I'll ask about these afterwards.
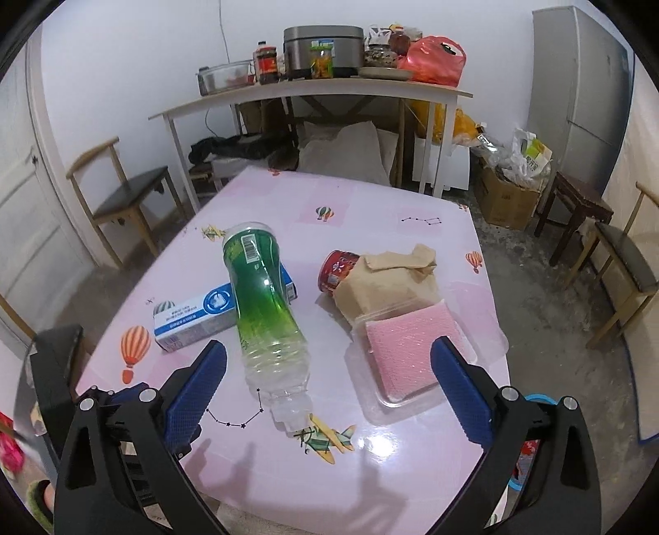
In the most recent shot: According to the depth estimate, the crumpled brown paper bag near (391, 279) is 27.3 centimeters from the camera.
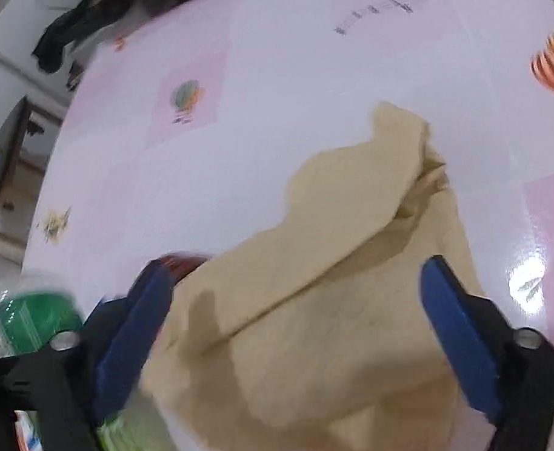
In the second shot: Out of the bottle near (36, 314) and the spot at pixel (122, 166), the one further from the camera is the spot at pixel (122, 166).
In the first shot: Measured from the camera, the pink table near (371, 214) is 48.2 centimeters away.
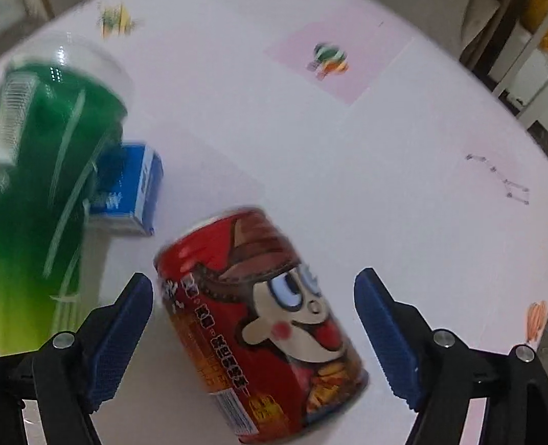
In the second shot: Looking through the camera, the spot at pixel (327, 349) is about 12.9 centimeters away.
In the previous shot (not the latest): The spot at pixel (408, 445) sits 13.8 centimeters from the camera.
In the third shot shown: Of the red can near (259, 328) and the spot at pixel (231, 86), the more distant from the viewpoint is the spot at pixel (231, 86).
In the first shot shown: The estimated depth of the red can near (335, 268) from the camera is 29.6 centimeters.
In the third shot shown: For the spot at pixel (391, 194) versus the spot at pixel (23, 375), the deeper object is the spot at pixel (391, 194).
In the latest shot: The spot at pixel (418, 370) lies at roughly 6.9 centimeters from the camera.
